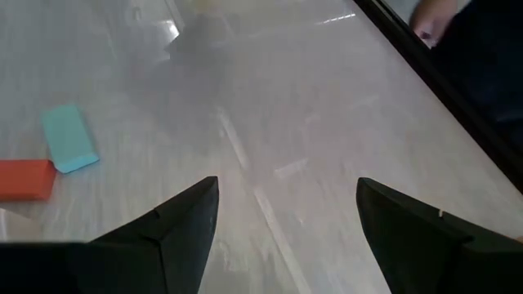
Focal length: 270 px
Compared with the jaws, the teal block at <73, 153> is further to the left in the image.
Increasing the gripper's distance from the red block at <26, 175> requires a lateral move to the right.
